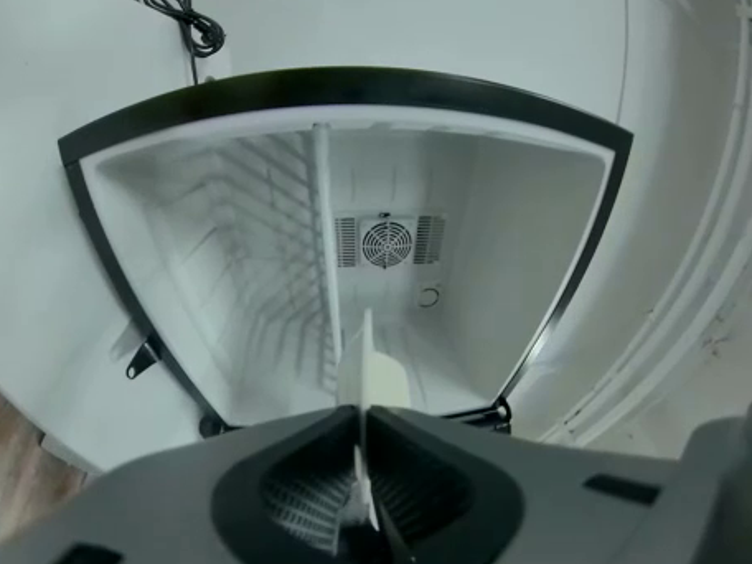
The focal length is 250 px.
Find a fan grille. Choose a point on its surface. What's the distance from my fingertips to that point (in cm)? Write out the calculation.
Where the fingertips would meet: pixel (381, 397), depth ≈ 11.0 cm
Fan grille: pixel (388, 243), depth ≈ 39.8 cm
Ahead = object depth - fingertip depth = 39.8 - 11.0 = 28.8 cm
Right of the fingertips ≈ 3.0 cm
Down from the fingertips ≈ -11.8 cm
Straight-line distance = √(ahead² + right² + down²) = √(28.8² + 3.0² + (-11.8)²) = 31.3 cm
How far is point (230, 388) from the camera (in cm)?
32.6
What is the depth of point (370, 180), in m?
0.345
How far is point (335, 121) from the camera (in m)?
0.131
